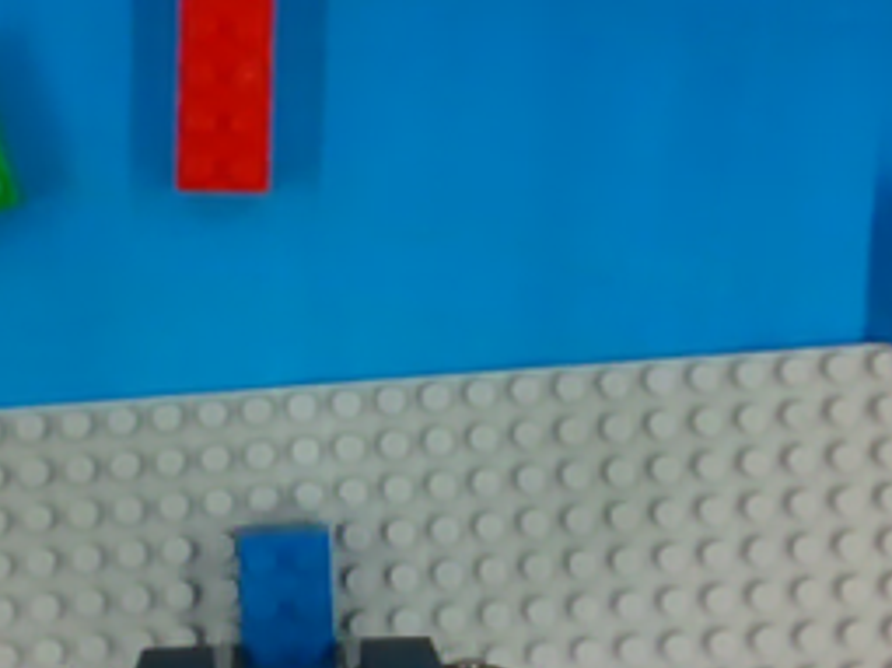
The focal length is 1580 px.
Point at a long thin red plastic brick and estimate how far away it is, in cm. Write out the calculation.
Location: (225, 138)
Edge pixels: (178, 51), (269, 53)
Apparent span = sqrt((269 - 178)**2 + (53 - 51)**2) = 91 px
Real span ~ 1.6 cm
Distance = focal length * real span / apparent span = 1580 * 1.6 / 91 = 27.8 cm
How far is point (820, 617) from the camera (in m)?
0.287
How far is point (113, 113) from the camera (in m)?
0.280
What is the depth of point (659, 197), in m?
0.284
